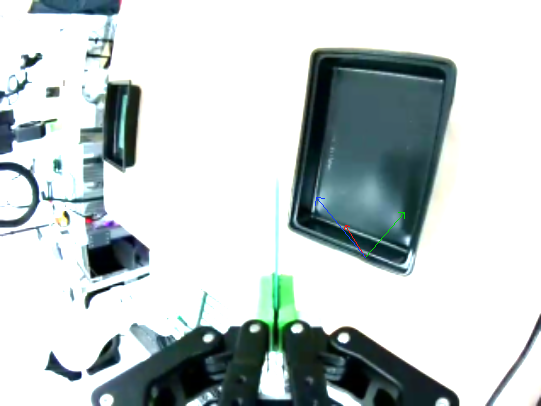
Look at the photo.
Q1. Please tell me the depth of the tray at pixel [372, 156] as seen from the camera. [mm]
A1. 278mm

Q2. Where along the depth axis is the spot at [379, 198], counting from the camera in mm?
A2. 281mm

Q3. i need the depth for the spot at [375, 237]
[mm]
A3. 290mm

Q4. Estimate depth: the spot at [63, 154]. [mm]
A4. 1533mm

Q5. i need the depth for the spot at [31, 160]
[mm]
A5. 1832mm

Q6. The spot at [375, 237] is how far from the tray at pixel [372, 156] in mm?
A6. 81mm

